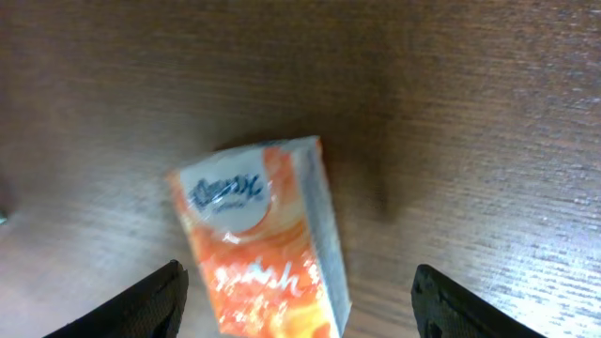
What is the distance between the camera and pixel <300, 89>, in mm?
108
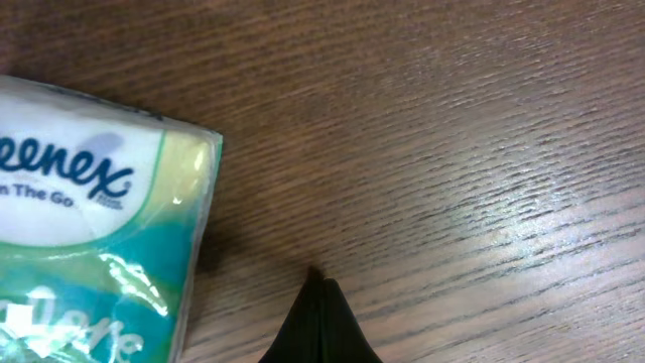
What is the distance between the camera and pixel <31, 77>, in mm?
77
